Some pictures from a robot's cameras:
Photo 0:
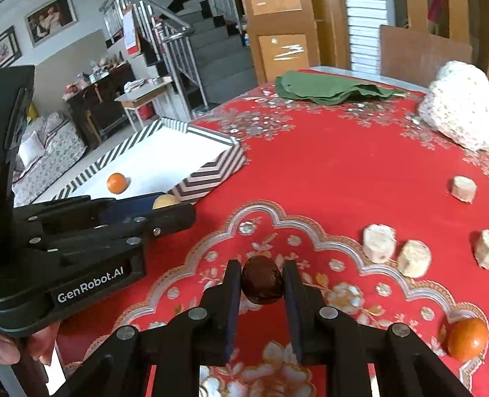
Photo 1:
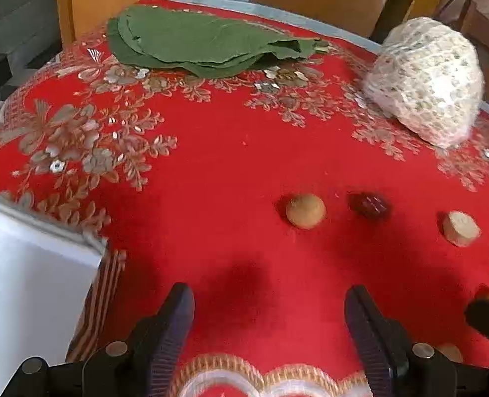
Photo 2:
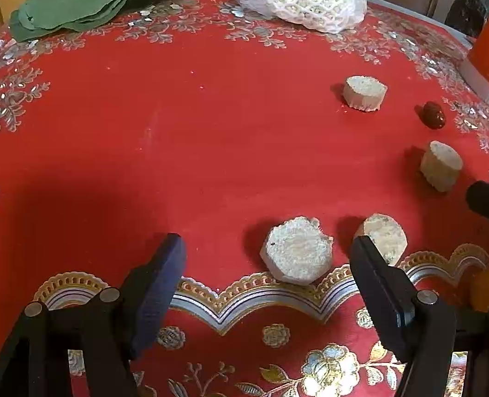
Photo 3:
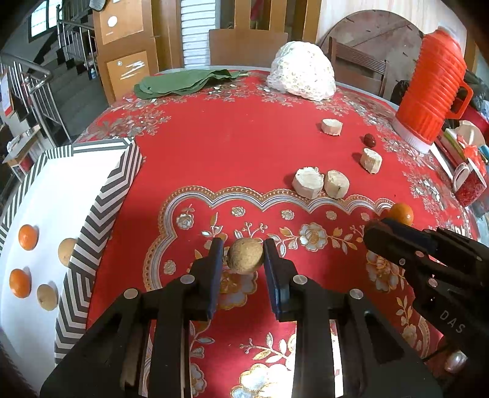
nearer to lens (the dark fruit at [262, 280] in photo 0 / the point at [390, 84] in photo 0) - The dark fruit at [262, 280] in photo 0
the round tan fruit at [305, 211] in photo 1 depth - 19.4 cm
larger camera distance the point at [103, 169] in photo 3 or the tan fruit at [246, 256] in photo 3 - The point at [103, 169] in photo 3
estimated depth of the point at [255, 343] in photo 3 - 10.3 cm
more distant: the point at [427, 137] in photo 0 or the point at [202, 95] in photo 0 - The point at [202, 95] in photo 0
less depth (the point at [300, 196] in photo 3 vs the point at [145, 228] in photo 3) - The point at [145, 228] in photo 3
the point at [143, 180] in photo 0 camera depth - 33.3 cm
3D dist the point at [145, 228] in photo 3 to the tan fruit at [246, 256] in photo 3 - 10.2 cm
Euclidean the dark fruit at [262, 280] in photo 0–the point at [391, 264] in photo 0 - 12.9 cm
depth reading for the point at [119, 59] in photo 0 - 274.3 cm
